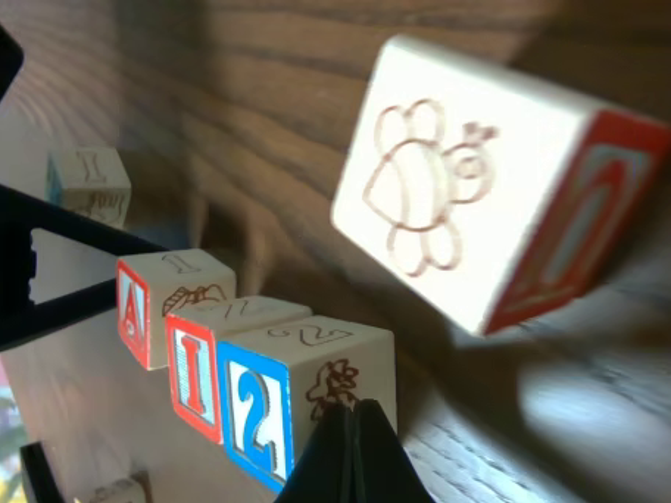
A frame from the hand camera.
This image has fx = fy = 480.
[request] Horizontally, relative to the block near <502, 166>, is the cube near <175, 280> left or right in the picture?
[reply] Left.
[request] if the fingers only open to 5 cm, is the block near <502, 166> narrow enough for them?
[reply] Yes.
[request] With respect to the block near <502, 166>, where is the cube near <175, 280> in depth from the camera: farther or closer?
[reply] Farther.
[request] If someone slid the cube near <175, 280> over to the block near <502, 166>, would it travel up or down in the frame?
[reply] Up.
